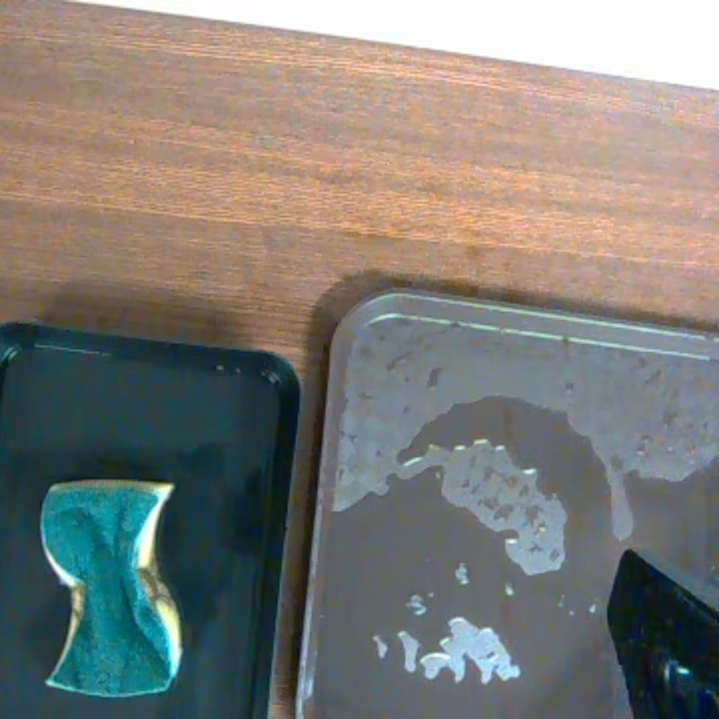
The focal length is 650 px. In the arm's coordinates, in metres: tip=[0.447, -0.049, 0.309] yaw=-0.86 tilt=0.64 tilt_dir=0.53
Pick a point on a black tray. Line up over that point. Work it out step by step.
Black tray: at (134, 370)
Where the gripper would land: (227, 502)
Error right in the image ≈ -0.060 m
Error up in the image ≈ 0.081 m
Image right, in the arm's axes = (cos(yaw), sin(yaw)) = (cos(-0.86), sin(-0.86)) = (0.652, -0.758)
Image up, in the arm's axes = (-sin(yaw), cos(yaw)) = (0.758, 0.652)
Move = error right × image right + error up × image up = -0.060 × (0.652, -0.758) + 0.081 × (0.758, 0.652) = (0.022, 0.098) m
Target = tip + move = (0.447, -0.049) + (0.022, 0.098) = (0.469, 0.049) m
Length of the move = √(0.022² + 0.098²) = 0.100 m
Already lined up (within 0.02 m)? 0.100 ≥ 0.02, so no
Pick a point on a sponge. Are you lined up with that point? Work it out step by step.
Sponge: at (114, 612)
Where the gripper would land: (227, 502)
Error right in the image ≈ -0.062 m
Error up in the image ≈ -0.059 m
Image right, in the arm's axes = (cos(yaw), sin(yaw)) = (cos(-0.86), sin(-0.86)) = (0.652, -0.758)
Image up, in the arm's axes = (-sin(yaw), cos(yaw)) = (0.758, 0.652)
Move = error right × image right + error up × image up = -0.062 × (0.652, -0.758) + (-0.059) × (0.758, 0.652) = (-0.085, 0.009) m
Target = tip + move = (0.447, -0.049) + (-0.085, 0.009) = (0.362, -0.040) m
Length of the move = √((-0.085)² + 0.009²) = 0.085 m
Lined up (within 0.02 m)? 0.085 ≥ 0.02, so no
